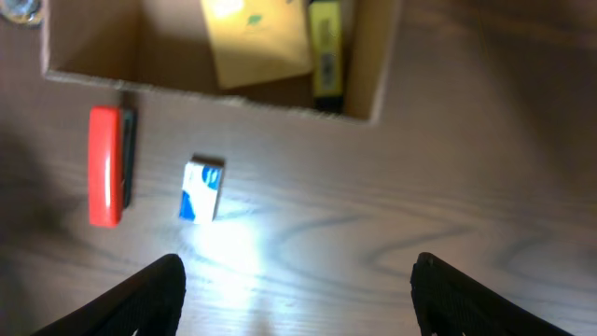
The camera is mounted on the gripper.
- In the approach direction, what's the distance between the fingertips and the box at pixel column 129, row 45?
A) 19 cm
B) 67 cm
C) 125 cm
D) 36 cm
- A) 19 cm
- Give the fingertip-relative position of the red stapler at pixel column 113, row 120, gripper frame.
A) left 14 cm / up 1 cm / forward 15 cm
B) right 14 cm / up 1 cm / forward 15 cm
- A) left 14 cm / up 1 cm / forward 15 cm
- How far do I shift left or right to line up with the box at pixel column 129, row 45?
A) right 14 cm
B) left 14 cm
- B) left 14 cm
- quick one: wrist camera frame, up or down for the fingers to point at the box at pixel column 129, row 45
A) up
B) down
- A) up
